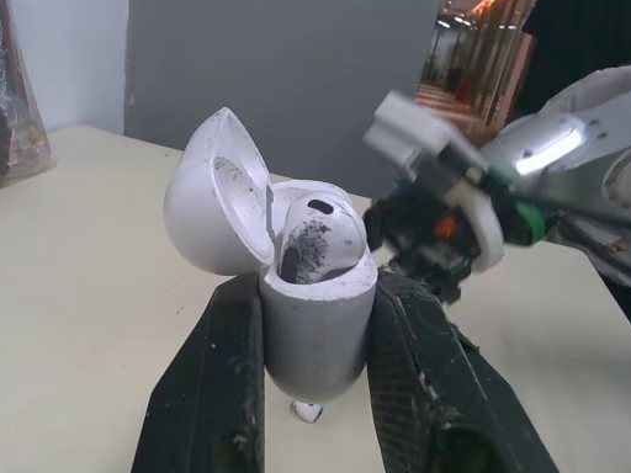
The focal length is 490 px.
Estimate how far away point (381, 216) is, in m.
0.268
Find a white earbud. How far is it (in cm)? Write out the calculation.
Location: (324, 237)
Opposite edges: (282, 238), (365, 238)
Size in pixels = 365 − 282 = 83 px
Physical size ≈ 1.4 cm
Distance from the camera = focal length × physical size ÷ size in pixels = 490 × 1.4 ÷ 83 = 8.3 cm
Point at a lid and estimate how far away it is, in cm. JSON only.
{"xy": [217, 202], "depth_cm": 7.6}
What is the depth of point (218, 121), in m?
0.088
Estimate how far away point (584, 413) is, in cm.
31.7
